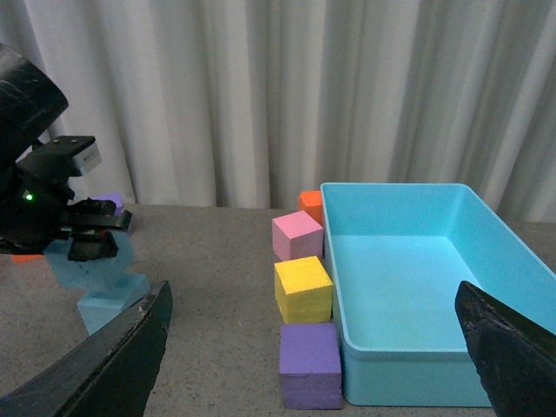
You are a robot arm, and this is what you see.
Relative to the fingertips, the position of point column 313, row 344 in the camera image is lower.
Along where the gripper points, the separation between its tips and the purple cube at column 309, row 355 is 14.1cm.
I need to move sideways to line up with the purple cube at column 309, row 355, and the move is 2.1cm right.
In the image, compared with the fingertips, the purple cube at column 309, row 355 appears lower.
